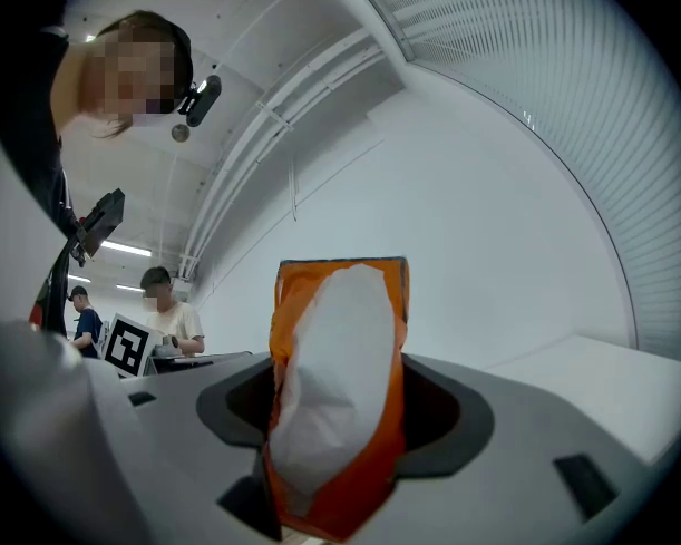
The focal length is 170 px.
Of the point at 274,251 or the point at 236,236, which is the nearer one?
the point at 274,251

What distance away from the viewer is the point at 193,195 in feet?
8.775

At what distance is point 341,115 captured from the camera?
4.875 feet

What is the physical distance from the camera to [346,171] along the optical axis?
1.271m

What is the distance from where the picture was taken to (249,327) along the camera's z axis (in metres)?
1.778

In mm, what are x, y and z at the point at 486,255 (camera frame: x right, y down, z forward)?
(680, -76, 637)

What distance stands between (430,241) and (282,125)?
1680 mm

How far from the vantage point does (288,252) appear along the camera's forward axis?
5.009 ft

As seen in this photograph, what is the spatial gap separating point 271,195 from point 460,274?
222.3cm

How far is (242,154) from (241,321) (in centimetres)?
198.2

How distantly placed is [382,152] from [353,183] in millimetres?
328

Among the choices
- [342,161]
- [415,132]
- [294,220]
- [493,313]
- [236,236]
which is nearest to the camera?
[493,313]

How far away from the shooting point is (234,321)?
2048 mm

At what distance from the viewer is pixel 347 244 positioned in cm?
113.1

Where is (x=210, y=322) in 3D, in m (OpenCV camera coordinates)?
(-2.634, 1.022, 2.829)

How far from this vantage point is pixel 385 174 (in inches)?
40.98

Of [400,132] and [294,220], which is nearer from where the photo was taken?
[400,132]

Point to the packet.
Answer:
(338, 398)
